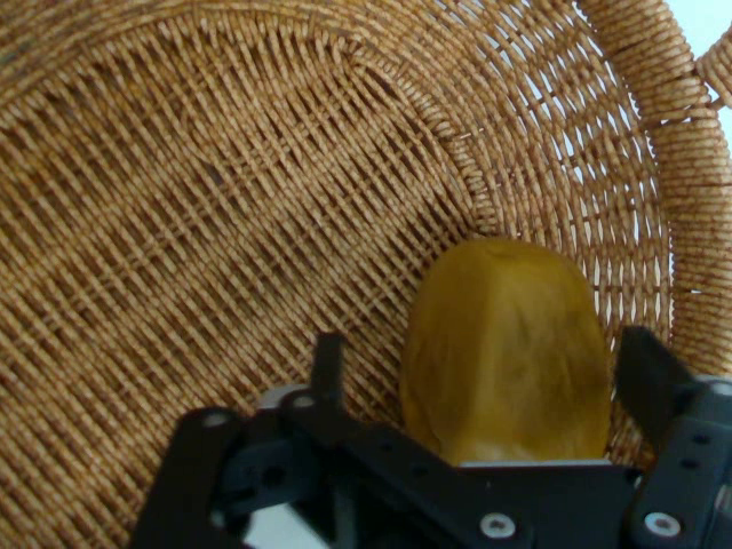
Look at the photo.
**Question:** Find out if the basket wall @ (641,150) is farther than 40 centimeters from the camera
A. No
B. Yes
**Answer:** A

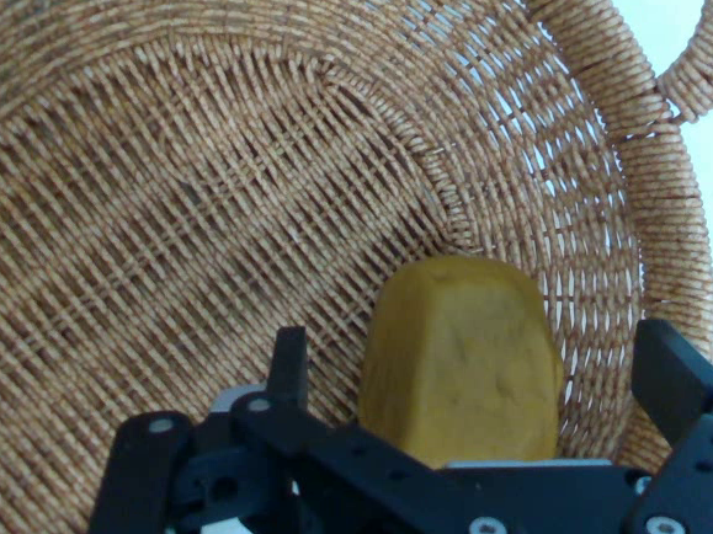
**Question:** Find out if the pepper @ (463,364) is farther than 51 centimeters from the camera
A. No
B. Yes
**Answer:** A

